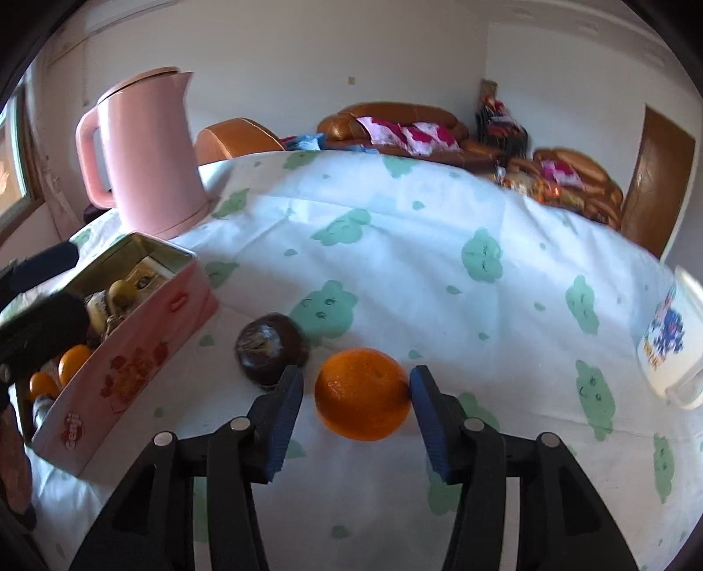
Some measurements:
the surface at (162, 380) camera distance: 0.144 meters
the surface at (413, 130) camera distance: 2.219 meters
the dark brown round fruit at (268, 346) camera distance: 0.140 meters
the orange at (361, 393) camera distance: 0.110 meters
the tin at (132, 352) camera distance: 0.125 meters
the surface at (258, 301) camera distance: 0.200 meters
